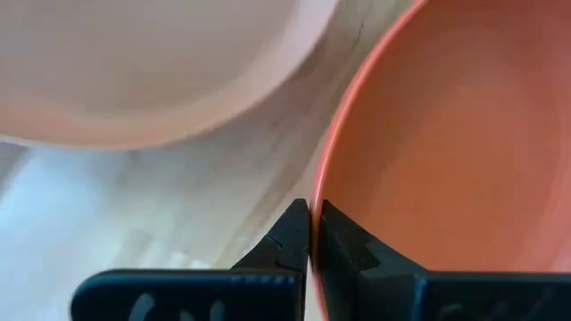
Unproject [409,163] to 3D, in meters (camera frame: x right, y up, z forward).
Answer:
(0.056, 0.000, 0.132)

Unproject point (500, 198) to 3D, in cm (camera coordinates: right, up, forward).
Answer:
(11.6, -1.9, 15.6)

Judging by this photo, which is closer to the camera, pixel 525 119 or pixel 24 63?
pixel 24 63

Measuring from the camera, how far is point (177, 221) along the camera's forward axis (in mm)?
132

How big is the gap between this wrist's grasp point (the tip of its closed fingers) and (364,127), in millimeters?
39

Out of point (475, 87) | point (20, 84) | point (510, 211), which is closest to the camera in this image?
point (20, 84)

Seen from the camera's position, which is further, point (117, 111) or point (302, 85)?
point (302, 85)

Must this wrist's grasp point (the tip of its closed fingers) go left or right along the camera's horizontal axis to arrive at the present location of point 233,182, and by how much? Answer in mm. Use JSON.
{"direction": "left", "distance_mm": 36}

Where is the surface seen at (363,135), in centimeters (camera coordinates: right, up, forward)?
(3.0, 1.1, 11.5)

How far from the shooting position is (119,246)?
127 mm

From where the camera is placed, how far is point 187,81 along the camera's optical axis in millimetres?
120

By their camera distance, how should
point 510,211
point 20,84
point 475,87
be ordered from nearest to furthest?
1. point 20,84
2. point 475,87
3. point 510,211

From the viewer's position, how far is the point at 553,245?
16.9 cm

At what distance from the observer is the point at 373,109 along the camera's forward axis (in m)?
0.113

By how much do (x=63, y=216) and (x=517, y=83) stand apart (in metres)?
0.214

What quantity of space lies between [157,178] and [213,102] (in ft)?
0.137

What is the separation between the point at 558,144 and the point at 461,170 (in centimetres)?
6.4

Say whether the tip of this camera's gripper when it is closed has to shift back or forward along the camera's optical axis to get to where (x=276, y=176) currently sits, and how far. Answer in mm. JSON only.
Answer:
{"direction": "forward", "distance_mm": 32}

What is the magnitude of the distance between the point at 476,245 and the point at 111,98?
191 millimetres

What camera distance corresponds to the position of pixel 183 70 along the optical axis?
0.391 feet

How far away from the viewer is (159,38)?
0.378 feet

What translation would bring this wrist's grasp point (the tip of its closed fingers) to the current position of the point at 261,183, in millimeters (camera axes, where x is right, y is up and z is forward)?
(-22, 9, 31)

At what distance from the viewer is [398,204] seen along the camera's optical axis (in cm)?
13.3

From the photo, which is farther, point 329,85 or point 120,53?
point 329,85

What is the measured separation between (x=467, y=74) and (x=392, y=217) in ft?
0.239

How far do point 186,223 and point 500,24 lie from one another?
163 millimetres

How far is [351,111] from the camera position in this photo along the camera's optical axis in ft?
0.341
